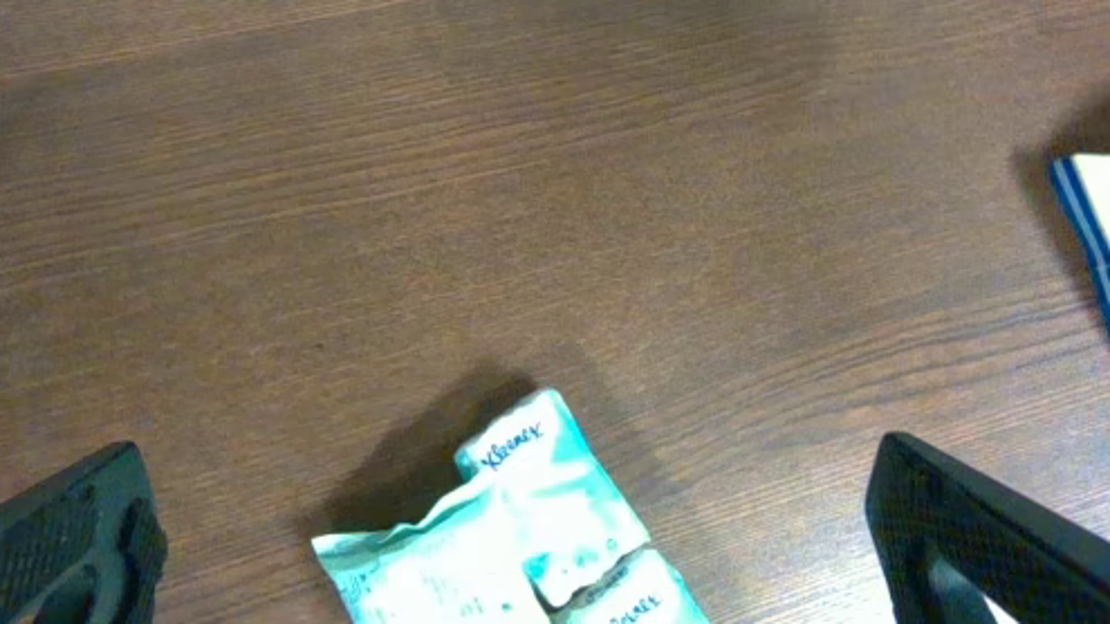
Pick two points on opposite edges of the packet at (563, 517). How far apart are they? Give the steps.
Real size ≈ 7.7 cm
Opposite edges: (499, 417), (601, 576)
Size in pixels = √((601 - 499)² + (576 - 417)²) = 189 px
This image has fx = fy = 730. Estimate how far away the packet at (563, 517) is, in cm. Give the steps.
Distance = focal length × real size / size in pixels = 730 × 7.7 / 189 = 29.7 cm
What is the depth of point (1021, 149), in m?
0.399
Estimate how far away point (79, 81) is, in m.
0.364
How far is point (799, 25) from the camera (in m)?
0.408
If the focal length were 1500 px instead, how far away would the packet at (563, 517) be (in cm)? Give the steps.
Distance = focal length × real size / size in pixels = 1500 × 7.7 / 189 = 61.1 cm
